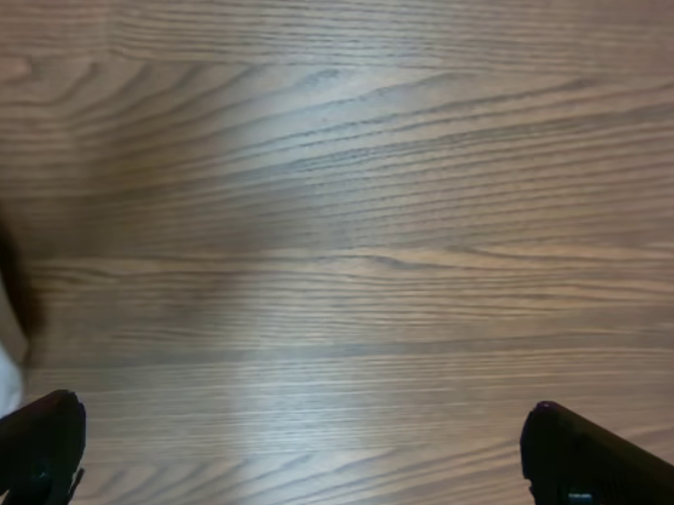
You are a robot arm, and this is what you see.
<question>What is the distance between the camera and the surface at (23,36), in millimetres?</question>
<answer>258 mm.</answer>
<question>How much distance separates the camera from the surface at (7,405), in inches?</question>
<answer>9.8 in.</answer>
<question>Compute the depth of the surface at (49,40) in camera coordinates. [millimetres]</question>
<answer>262 mm.</answer>
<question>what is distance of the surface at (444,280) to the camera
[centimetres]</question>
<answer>34.8 cm.</answer>
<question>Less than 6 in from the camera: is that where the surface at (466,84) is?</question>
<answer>No.</answer>
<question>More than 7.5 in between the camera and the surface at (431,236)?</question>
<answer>Yes.</answer>
